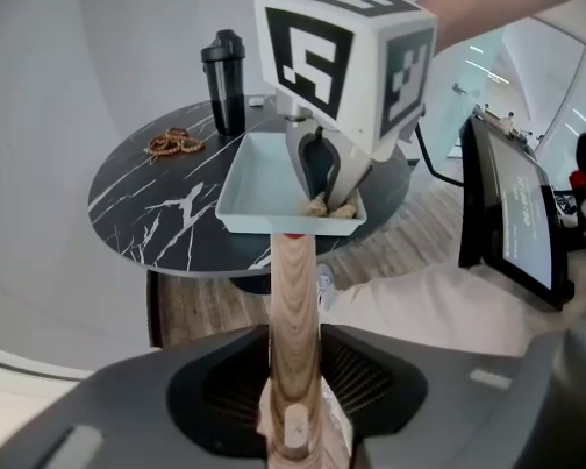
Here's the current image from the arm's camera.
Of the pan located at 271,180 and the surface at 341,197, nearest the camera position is the surface at 341,197.
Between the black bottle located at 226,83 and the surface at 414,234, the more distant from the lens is the surface at 414,234.
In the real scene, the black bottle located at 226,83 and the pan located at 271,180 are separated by 24.0 centimeters, point to point.
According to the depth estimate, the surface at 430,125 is 125.0 centimeters from the camera.
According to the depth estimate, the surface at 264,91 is 74.4 centimeters from the camera.
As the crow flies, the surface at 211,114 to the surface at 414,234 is 136.4 centimeters.
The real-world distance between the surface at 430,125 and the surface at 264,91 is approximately 154.6 centimeters.
